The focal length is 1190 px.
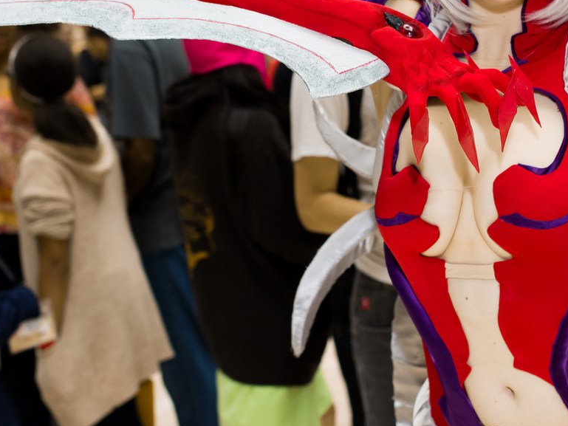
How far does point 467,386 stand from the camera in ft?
5.24

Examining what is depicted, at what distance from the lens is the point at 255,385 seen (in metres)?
2.88

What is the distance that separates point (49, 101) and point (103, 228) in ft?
1.29

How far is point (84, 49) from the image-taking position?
4825mm

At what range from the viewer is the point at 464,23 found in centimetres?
161

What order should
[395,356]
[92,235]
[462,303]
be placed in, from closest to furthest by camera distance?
[462,303], [395,356], [92,235]

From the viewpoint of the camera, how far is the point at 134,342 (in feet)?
11.0

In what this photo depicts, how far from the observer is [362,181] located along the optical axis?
8.91ft

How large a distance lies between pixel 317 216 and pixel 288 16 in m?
1.03

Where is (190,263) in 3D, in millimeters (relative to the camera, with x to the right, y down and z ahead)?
(-237, 128, 3050)

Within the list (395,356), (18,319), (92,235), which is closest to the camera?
(395,356)

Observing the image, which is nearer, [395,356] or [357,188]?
[395,356]

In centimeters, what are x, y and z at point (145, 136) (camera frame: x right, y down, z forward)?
(-42, -23, 361)

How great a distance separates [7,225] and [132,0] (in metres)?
2.38

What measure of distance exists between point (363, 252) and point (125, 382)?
5.50ft

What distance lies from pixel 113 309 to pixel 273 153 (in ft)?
2.67

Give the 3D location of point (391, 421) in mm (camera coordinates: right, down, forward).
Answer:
(253, 488, 2779)

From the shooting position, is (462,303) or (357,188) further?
(357,188)

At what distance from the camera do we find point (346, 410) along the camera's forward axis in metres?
5.07

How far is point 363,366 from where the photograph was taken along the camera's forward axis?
2.81 m

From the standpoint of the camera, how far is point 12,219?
3784mm

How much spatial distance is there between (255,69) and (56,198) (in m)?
0.68
